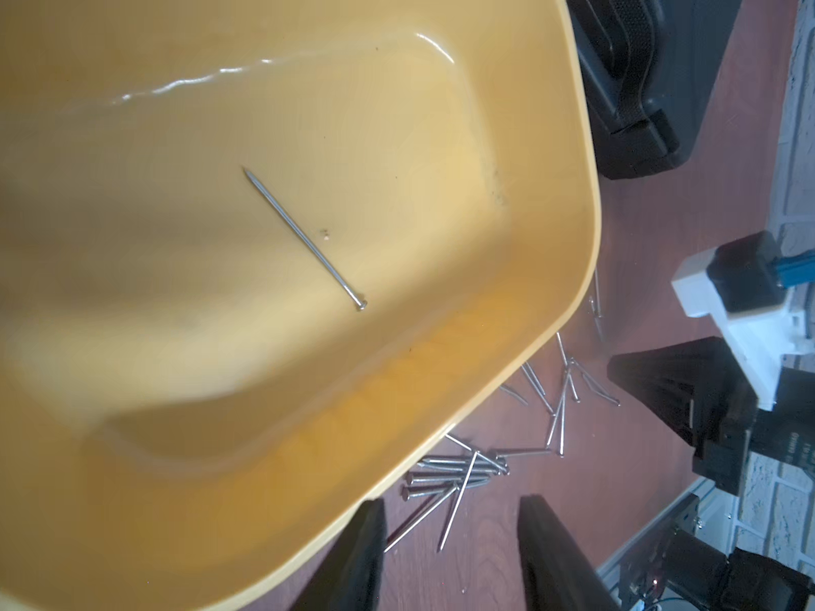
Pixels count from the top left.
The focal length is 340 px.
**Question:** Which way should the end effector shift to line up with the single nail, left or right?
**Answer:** Left.

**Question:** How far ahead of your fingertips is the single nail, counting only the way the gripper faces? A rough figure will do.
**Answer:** About 95 millimetres.

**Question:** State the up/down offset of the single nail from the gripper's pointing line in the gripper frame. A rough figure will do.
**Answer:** 45 millimetres up.

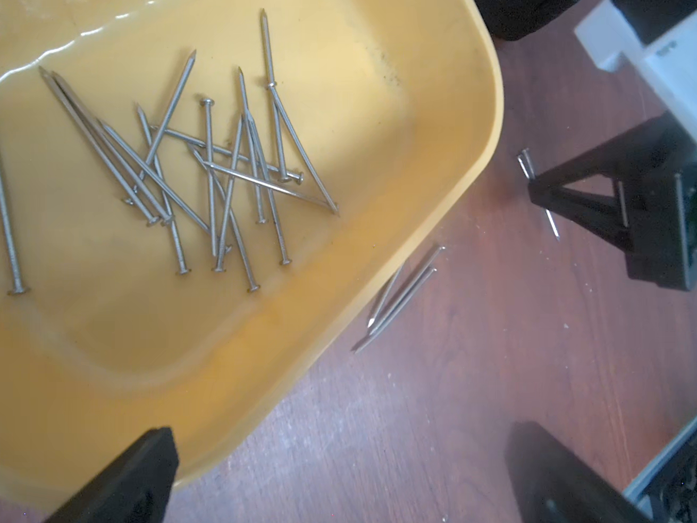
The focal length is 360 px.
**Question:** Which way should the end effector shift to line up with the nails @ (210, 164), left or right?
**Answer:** Left.

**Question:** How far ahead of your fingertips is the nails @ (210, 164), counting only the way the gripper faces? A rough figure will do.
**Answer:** About 105 millimetres.

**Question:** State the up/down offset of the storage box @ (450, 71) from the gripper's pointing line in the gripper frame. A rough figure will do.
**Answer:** 74 millimetres up.

